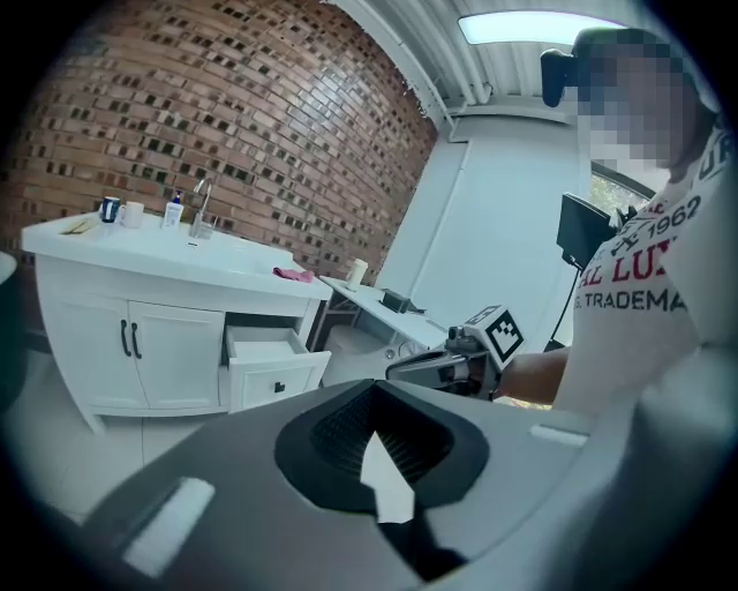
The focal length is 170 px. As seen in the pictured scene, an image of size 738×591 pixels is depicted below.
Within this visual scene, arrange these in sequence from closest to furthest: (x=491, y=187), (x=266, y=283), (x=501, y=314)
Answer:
(x=501, y=314) < (x=266, y=283) < (x=491, y=187)

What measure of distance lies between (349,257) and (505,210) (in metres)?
1.502

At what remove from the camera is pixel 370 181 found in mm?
1405

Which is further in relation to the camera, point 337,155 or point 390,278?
point 390,278

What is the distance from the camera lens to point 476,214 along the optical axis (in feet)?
4.592

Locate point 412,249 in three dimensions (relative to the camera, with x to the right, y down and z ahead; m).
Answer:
(0.418, -0.442, 1.757)

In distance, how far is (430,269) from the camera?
63.40 inches

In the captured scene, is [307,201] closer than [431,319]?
Yes

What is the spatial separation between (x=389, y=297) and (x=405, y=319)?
196mm

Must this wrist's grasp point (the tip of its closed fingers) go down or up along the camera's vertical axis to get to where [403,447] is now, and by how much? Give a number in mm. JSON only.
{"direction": "down", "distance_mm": 32}

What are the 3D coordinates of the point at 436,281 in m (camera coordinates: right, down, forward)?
(0.599, -0.104, 1.559)

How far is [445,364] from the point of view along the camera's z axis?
211 millimetres

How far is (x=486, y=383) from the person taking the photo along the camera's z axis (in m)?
0.191

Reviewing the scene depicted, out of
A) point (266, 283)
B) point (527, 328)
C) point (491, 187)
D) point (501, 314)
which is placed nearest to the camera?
point (501, 314)

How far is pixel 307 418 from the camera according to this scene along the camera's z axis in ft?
0.198

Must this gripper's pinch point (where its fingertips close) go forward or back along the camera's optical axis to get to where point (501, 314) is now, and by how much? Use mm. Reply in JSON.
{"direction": "forward", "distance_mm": 100}

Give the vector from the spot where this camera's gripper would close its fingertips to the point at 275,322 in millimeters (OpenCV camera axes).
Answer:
(-401, 70, 534)

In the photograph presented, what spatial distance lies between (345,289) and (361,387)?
1115mm

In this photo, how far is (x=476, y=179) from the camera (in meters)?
1.411

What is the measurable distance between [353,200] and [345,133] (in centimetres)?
54.3

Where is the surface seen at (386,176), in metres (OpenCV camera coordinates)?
(0.143, -1.128, 1.498)

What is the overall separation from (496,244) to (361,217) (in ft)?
3.990

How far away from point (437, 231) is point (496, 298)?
2.725 feet

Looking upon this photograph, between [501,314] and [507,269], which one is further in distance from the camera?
[507,269]

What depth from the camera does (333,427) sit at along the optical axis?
66 mm

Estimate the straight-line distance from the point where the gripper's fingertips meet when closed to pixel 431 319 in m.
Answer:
1.533

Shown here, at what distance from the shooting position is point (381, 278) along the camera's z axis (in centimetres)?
192.6
